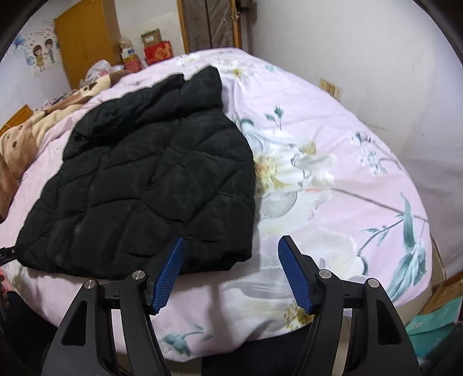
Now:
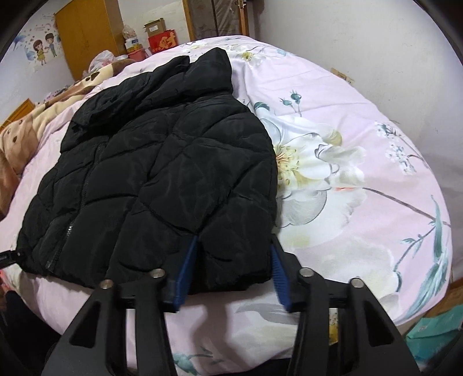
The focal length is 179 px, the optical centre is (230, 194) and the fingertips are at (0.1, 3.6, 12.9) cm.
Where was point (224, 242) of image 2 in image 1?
[211, 229]
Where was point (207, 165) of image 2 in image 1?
[198, 172]
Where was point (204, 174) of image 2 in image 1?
[196, 179]
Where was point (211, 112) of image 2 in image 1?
[203, 128]
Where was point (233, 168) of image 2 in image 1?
[219, 173]
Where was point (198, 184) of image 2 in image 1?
[190, 186]
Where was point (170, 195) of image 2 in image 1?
[167, 195]
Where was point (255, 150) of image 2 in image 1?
[237, 160]
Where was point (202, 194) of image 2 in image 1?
[193, 193]
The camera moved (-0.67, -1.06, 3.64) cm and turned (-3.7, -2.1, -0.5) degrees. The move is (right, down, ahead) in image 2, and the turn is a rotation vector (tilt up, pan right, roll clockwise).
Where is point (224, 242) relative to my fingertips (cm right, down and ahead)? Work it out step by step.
In image 1: (211, 229)
Lens distortion: small
With the camera's turn undone = (211, 229) rotated by (3.7, 2.1, 0.5) degrees = (218, 217)
Disparity in y = 217 - 242 = -25 px
Pixels from centre = 217 - 194 = 23 px
Depth = (focal length * move down - pixels from centre * move ahead) / disparity = (179 * (-1.06) - 23 * 3.64) / (-25) = (-189.74 - 83.72) / (-25) = -273.46 / (-25) = 10.9 cm
Right of the camera = (x - centre x) * depth / focal length = (224 - 230) * 10.9 / 179 = -0.4 cm
Down from the camera = (y - centre y) * depth / focal length = (242 - 194) * 10.9 / 179 = 2.9 cm
From the fingertips = (right, down, depth) - fingertips = (-0.4, 2.9, 10.9) - (0.1, 3.6, 12.9) = (-0.5, -0.7, -2.0) cm
Would closing now pinch that exact spot? maybe
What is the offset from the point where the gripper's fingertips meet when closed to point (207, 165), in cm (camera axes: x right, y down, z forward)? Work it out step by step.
In image 1: (198, 172)
Lens distortion: small
With the camera's turn undone = (198, 172) rotated by (3.7, 2.1, 0.5) degrees = (205, 160)
Disparity in y = 160 - 165 = -5 px, too small to triangulate
Depth by eye: about 15.7 cm
Right of the camera = (x - centre x) * depth / focal length = (207 - 230) * 15.7 / 179 = -2.0 cm
Down from the camera = (y - centre y) * depth / focal length = (165 - 194) * 15.7 / 179 = -2.5 cm
From the fingertips = (right, down, depth) - fingertips = (-2.0, -2.5, 15.7) - (0.1, 3.6, 12.9) = (-2.1, -6.1, 2.8) cm
Would closing now pinch that exact spot? no
